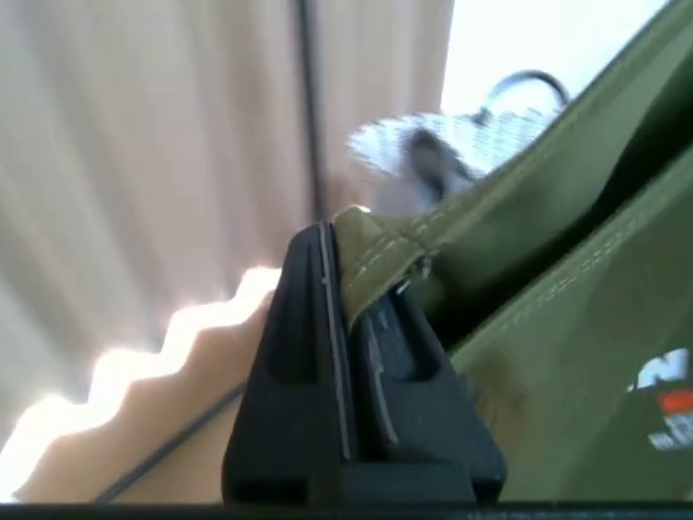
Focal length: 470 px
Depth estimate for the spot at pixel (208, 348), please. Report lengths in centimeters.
98.2 centimeters.
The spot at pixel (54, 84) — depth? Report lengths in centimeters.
58.7 centimeters.
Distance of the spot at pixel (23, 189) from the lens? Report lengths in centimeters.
62.4 centimeters.
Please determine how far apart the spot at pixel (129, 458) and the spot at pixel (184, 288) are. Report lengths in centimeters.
33.7 centimeters.
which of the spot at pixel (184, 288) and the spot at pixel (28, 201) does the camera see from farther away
The spot at pixel (184, 288).
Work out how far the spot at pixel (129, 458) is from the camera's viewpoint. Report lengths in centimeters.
80.8 centimeters.
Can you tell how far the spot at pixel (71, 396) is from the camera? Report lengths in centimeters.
83.1 centimeters.
